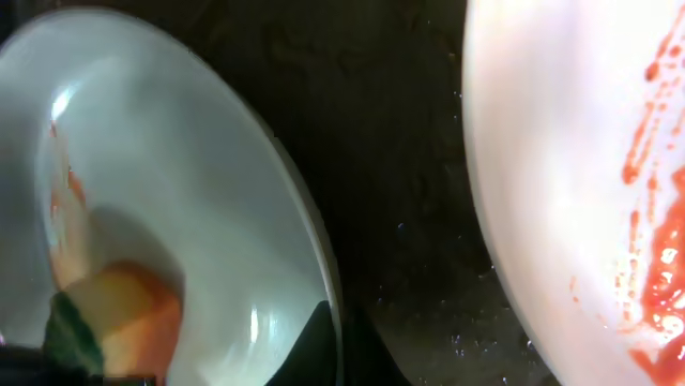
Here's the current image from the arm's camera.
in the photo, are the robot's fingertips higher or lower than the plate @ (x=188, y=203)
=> lower
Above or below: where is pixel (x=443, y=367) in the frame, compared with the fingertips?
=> below
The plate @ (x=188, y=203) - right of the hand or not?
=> no
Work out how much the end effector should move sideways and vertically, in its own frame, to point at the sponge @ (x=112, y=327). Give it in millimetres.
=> 78 mm left and 21 mm down
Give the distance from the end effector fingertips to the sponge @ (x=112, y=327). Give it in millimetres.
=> 83 mm
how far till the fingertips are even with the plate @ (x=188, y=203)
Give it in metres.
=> 0.04 m
